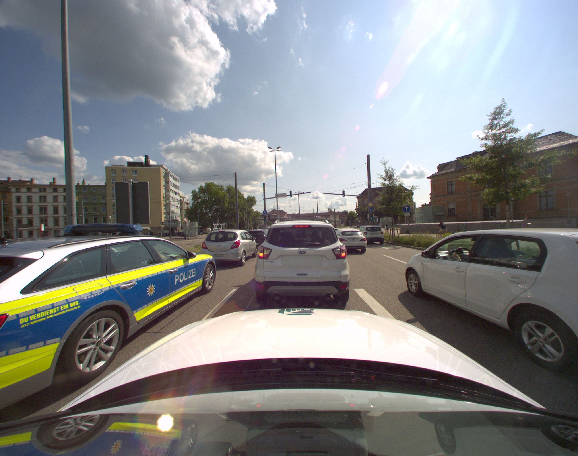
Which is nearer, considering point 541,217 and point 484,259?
point 484,259

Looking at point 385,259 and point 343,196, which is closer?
point 385,259

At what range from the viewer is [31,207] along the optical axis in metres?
63.9

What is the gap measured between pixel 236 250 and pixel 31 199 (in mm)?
93868

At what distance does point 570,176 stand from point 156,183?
9199 centimetres

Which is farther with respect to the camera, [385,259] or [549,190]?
[549,190]

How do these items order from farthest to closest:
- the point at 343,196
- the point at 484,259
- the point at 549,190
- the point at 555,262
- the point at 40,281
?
1. the point at 549,190
2. the point at 343,196
3. the point at 484,259
4. the point at 555,262
5. the point at 40,281

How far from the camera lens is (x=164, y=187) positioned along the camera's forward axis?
74.5m

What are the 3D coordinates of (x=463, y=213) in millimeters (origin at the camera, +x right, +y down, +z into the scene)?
(31641, -2493, 40232)

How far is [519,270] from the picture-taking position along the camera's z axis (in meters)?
2.57

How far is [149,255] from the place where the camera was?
3.17 m

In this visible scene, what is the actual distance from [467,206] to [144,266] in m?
50.1

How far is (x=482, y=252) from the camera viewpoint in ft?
10.3

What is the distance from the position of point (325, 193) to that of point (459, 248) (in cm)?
2476

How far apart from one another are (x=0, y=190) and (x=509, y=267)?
10717 cm

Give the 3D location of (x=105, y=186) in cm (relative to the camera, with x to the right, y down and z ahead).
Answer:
(-5882, -1241, 6776)

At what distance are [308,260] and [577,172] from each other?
4478cm

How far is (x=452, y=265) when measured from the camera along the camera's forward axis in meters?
3.58

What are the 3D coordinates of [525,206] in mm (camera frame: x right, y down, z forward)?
(35113, -3068, 32615)

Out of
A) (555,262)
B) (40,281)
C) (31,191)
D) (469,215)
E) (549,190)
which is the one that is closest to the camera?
(40,281)

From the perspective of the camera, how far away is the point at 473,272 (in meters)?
3.16

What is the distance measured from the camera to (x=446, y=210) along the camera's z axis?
42926mm

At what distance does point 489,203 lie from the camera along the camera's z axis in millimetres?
9258
